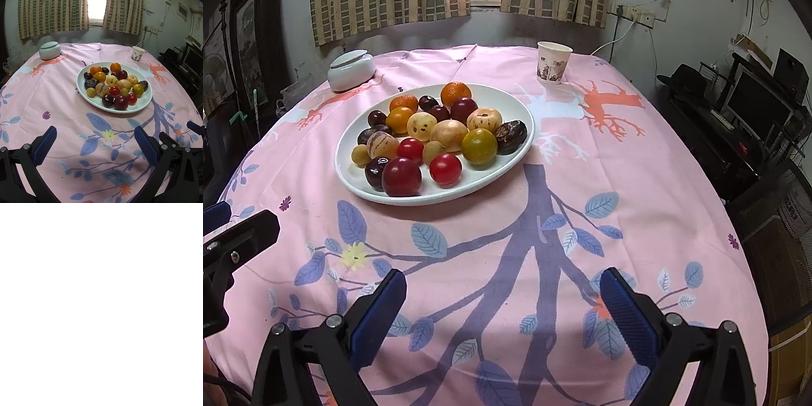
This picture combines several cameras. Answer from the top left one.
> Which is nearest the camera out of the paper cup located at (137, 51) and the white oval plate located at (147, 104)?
The white oval plate.
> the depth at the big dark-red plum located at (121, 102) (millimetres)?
235 mm.
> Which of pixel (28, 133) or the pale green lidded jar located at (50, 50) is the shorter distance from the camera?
Pixel (28, 133).
